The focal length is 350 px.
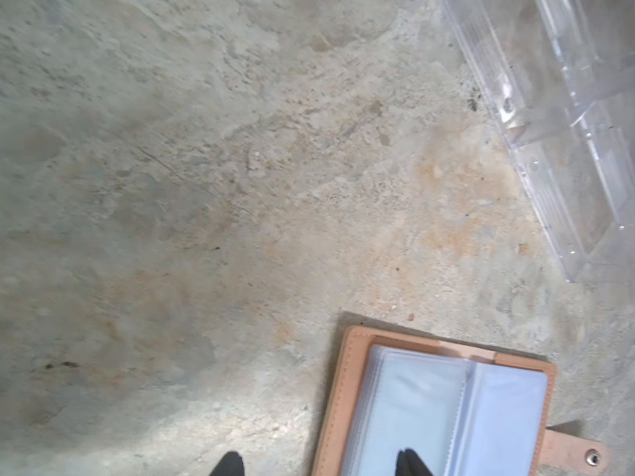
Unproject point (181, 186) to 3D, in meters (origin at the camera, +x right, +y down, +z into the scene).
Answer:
(-0.050, -0.017, 0.130)

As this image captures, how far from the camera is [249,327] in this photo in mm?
139

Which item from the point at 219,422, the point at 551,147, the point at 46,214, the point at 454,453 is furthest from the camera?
the point at 551,147

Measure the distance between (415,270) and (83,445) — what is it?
0.498 ft

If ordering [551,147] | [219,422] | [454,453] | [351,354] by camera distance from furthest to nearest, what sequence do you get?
[551,147] → [454,453] → [351,354] → [219,422]

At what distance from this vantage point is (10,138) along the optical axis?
0.110m

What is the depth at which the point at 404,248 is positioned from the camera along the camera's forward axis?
170 millimetres

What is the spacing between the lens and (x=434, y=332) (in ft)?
0.592

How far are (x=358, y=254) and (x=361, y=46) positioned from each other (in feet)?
0.285

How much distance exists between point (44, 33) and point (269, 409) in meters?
0.146

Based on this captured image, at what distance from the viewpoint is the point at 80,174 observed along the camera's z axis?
0.117 meters

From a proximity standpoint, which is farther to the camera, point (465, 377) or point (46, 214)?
point (465, 377)

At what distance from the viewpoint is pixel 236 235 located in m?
0.137

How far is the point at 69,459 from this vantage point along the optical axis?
0.372 feet

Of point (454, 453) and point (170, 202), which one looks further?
point (454, 453)

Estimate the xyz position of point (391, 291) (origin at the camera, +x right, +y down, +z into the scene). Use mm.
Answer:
(36, 25, 168)

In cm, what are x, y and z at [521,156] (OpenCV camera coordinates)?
(11.8, -4.3, 20.4)

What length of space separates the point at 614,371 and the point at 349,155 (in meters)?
0.262

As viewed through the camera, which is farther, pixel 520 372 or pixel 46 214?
pixel 520 372

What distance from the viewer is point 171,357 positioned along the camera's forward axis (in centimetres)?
12.7

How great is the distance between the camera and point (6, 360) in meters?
0.107

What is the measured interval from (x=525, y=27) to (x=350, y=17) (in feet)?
0.372
